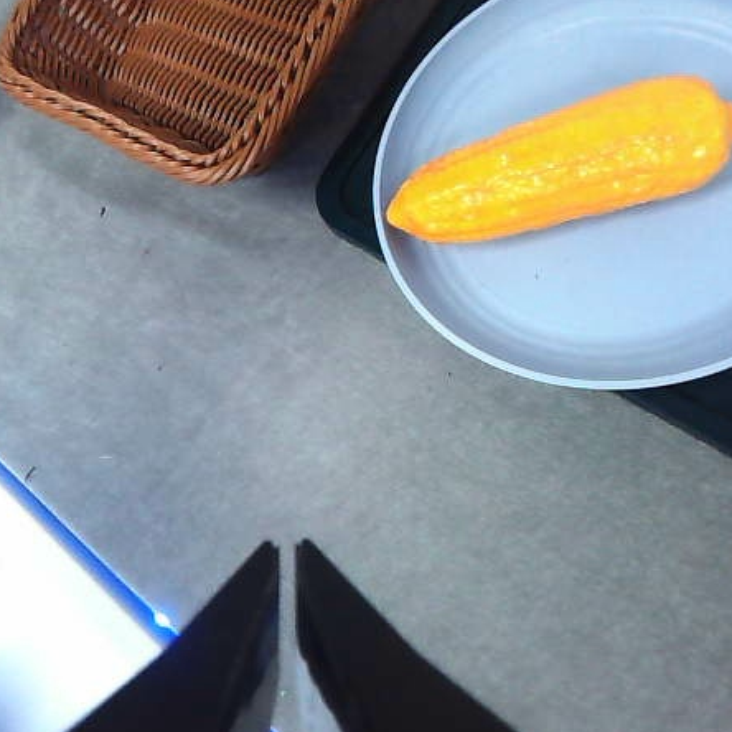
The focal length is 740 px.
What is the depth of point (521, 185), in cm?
30.3
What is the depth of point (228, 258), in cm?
40.4
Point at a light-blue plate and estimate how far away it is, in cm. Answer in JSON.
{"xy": [671, 290], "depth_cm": 30.6}
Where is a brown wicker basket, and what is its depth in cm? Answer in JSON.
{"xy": [192, 79], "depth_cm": 43.3}
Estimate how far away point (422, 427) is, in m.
0.340
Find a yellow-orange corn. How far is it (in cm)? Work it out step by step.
Location: (650, 139)
Edges: (550, 113), (576, 217)
Apparent size = sqrt((576 - 550)^2 + (217 - 113)^2) = 107 px
True size: about 4.3 cm
Distance from the camera = focal length * true size / apparent size = 740 * 4.3 / 107 = 29.7 cm
